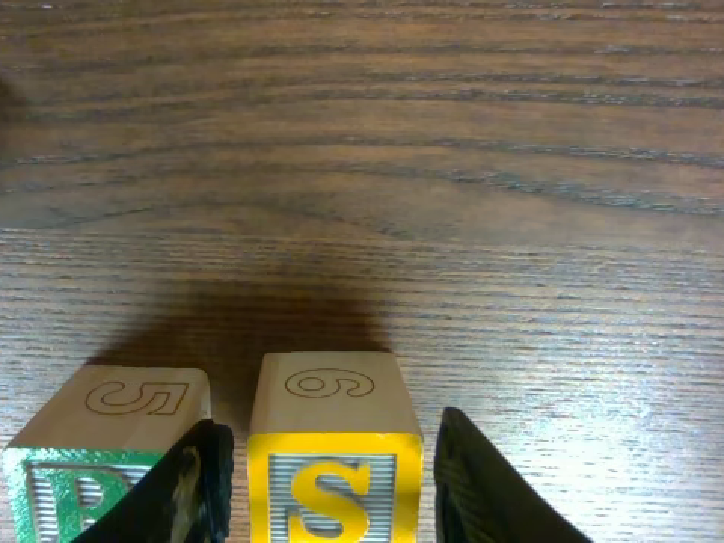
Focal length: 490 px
In this picture, how far from the camera is the surface at column 465, row 270? Report lengths in cm. Just the number.
11.0

Looking at this photo, what's the depth of the surface at column 67, row 165? Report lengths in cm. Just the number.
9.5

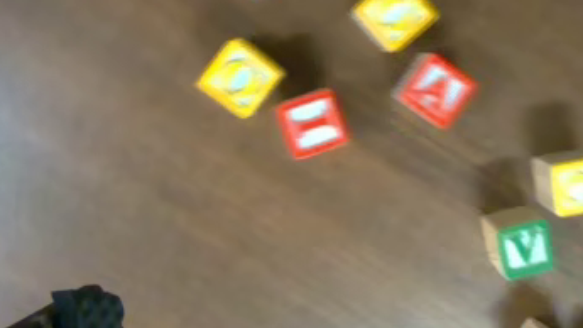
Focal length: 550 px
In this picture, how far from the camera is the surface at column 120, row 262? Report lengths in cm. Just the number.
34.3

Looking at this photo, what's the depth of the surface at column 200, row 124? Report lengths in cm. Just the number.
32.5

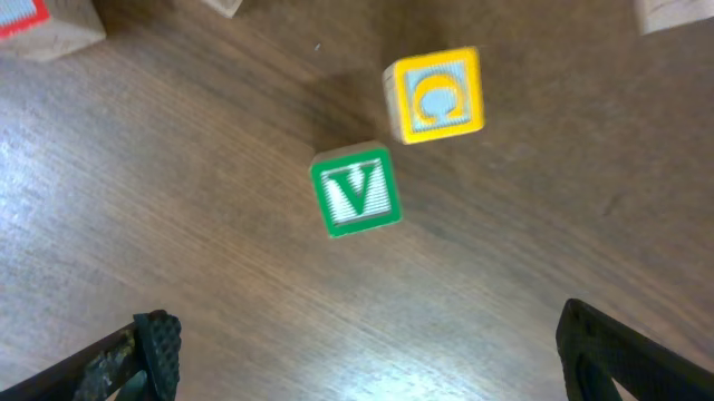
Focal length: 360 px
In this picture, how far from the camera is the surface at column 602, row 55? Report lengths in cm. Just the number.
16.0

Looking at this photo, what's the depth of the surface at column 163, row 342? Report lengths in cm. Just the number.
8.1

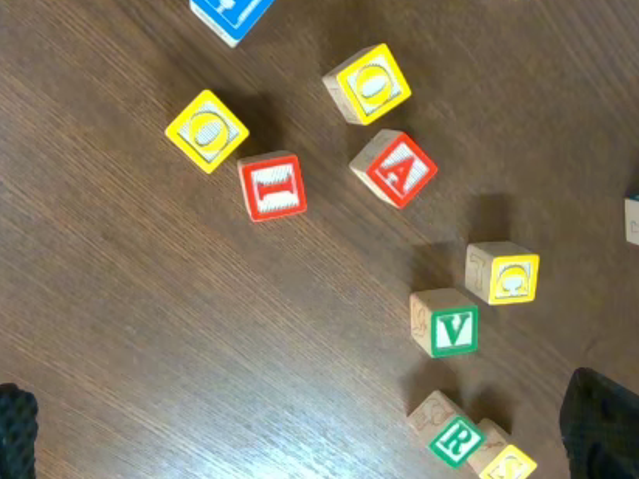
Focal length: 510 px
In this picture, how far from the camera is the surface at column 222, row 419? Report lengths in cm. Just the number.
32.1

Looking at this photo, what's the depth of the surface at column 585, row 244? Report lengths in cm. Just the number.
34.7

